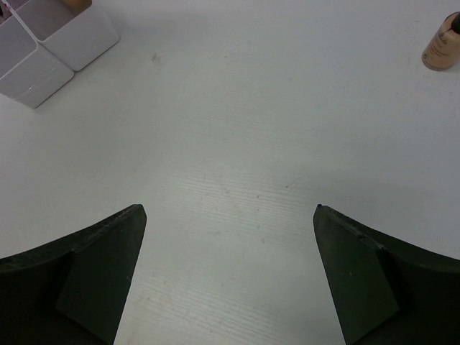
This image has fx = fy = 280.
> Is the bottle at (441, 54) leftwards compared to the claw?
No.
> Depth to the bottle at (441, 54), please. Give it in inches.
The bottle at (441, 54) sits about 12.1 in away.
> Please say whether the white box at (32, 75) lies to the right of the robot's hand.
No.
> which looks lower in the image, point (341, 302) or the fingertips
Point (341, 302) is lower in the image.
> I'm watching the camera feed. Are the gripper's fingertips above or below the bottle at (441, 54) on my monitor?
The gripper's fingertips appear below the bottle at (441, 54) in the picture.
